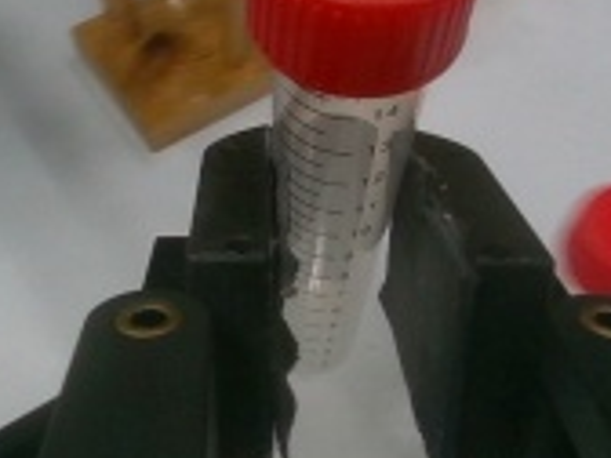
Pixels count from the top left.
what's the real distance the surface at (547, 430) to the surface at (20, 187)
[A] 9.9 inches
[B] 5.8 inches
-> A
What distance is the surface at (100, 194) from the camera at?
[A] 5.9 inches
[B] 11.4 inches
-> B
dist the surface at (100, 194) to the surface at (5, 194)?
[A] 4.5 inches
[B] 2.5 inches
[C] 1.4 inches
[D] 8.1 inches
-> C
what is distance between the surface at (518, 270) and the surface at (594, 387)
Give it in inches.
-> 0.5 inches.
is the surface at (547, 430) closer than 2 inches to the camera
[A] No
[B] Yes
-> A
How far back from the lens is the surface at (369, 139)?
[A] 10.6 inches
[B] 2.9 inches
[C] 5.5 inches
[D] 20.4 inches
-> B
